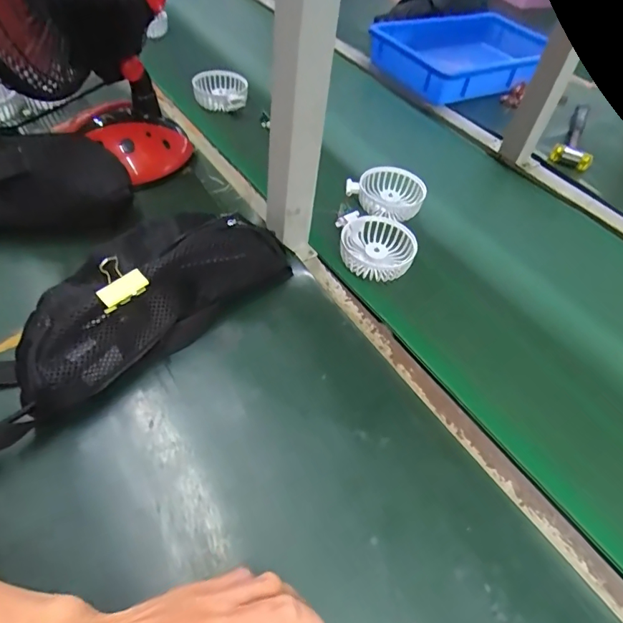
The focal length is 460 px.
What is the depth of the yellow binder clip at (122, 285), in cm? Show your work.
Endpoints: (96, 296), (138, 269)
Physical size ~ 4.3 cm
Apparent size = sqrt((138 - 96)**2 + (296 - 269)**2) = 50 px
Depth = focal length * physical size / apparent size = 460 * 4.3 / 50 = 39.6 cm
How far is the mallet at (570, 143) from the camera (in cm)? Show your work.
Endpoints: (588, 105), (555, 164)
Physical size ~ 11.6 cm
Apparent size = sqrt((588 - 555)**2 + (164 - 105)**2) = 68 px
Depth = focal length * physical size / apparent size = 460 * 11.6 / 68 = 78.5 cm
